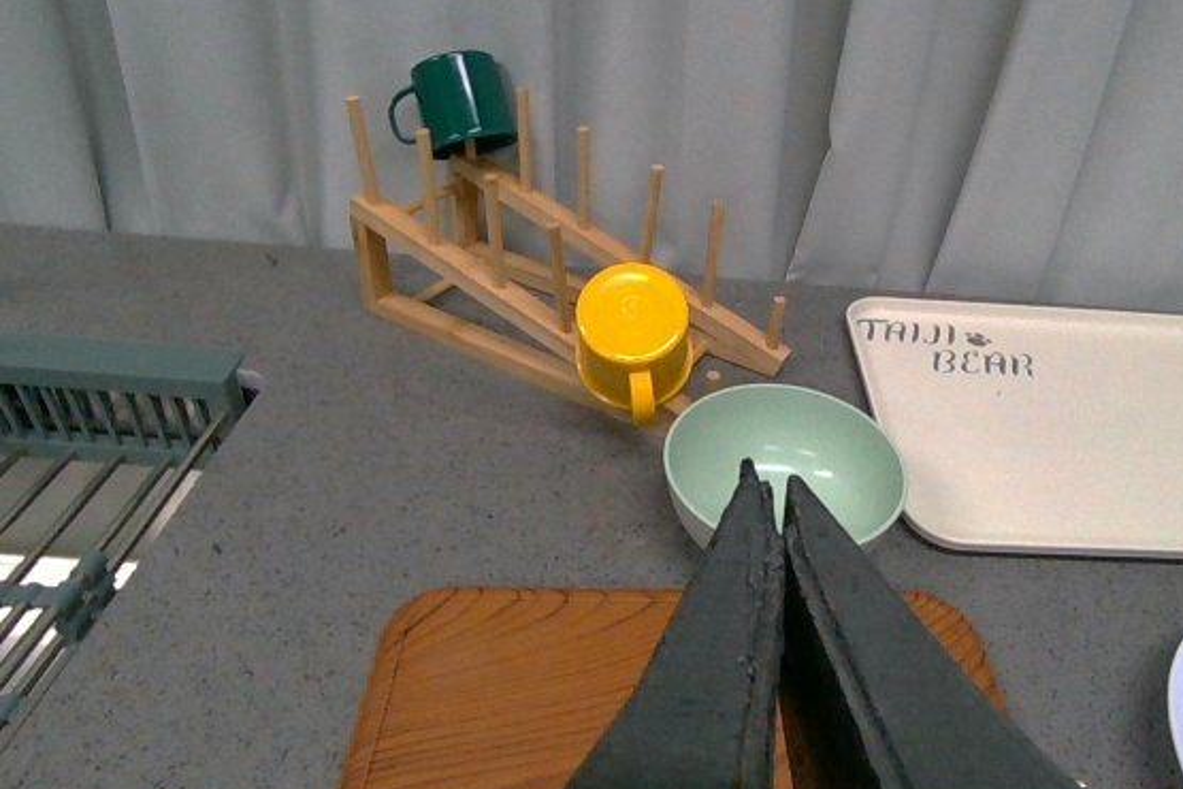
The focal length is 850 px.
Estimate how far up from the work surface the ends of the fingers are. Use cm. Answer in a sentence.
The drop is 29.8 cm.
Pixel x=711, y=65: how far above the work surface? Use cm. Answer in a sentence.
Its height is 19.2 cm.
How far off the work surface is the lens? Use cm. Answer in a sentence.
The camera is at 36.8 cm.
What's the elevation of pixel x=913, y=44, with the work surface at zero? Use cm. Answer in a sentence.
Its height is 22.1 cm.
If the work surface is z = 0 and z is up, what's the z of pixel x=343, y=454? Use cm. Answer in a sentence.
It's 0.0 cm up.
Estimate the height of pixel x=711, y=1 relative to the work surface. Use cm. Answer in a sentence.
It's 23.8 cm up.
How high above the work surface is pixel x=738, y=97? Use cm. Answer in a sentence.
It's 16.9 cm up.
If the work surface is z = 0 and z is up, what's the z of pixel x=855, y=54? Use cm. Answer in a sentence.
It's 21.1 cm up.
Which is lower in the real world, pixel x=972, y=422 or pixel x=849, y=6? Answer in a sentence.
It's pixel x=972, y=422.
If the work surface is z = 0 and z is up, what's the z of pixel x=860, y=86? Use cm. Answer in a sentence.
It's 18.7 cm up.
